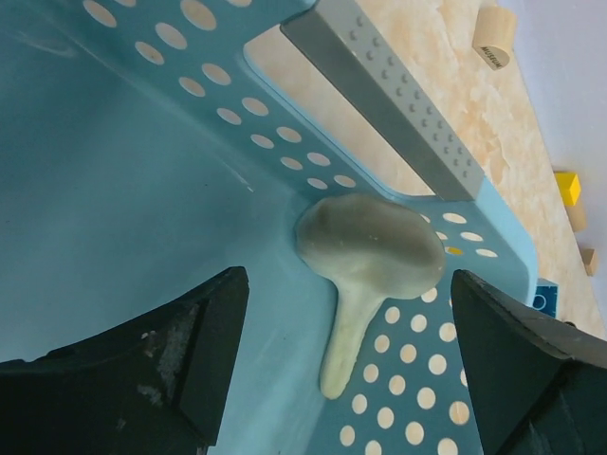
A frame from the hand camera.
(1) What's farther from the viewpoint: the surface at (409, 327) or the surface at (216, 282)? Answer in JSON.
Solution: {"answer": "surface at (409, 327)"}
(2) I'd like the distance from the camera to the surface at (288, 409). Give it in m. Answer in JSON.
Solution: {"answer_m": 0.193}
(3) I'm trying to figure out if the surface at (330, 62) or the surface at (179, 105) is closer to the camera. Which? Answer in JSON.
Solution: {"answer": "surface at (330, 62)"}
(4) Of the surface at (504, 349) and the surface at (568, 149), which sits deeper in the scene? Answer in JSON.
Solution: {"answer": "surface at (568, 149)"}
(5) need distance the surface at (179, 105) to the surface at (568, 149)
Give it in m. Answer in JSON.
Solution: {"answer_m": 0.397}
(6) Length of the straight line joining the surface at (504, 349) and the surface at (330, 62) (m)? Answer in JSON.
Solution: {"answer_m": 0.080}
